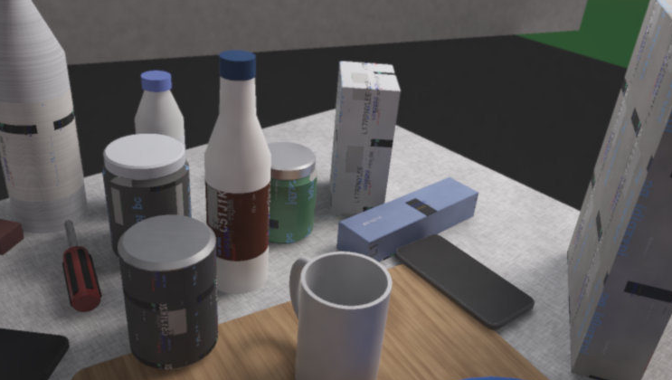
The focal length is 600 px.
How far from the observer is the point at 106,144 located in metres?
2.718

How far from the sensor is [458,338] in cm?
55.4

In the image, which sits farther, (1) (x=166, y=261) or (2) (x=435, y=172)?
(2) (x=435, y=172)

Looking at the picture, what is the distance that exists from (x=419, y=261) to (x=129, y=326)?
0.303 metres

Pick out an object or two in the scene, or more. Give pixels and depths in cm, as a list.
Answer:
- screwdriver [80,274]: 55.9 cm
- bottle [238,180]: 52.7 cm
- jar [291,192]: 63.2 cm

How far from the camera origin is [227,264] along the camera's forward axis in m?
0.573

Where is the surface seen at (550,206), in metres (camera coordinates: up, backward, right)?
(-0.022, -0.792, 0.287)

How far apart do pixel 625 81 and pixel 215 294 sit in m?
0.441

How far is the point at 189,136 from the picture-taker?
285.9 cm

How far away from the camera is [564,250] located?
27.69 inches

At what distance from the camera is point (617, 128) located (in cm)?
57.3

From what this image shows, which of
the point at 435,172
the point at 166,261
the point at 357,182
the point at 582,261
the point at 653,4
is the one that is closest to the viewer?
the point at 166,261

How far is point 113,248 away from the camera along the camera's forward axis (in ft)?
2.036

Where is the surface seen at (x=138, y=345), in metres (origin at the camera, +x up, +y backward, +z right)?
(-0.125, -0.486, -0.159)

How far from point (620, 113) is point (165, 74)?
0.466 meters

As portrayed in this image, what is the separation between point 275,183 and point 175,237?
17.5 cm

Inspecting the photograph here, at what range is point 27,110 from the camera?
23.03 inches

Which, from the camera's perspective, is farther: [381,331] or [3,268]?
[3,268]
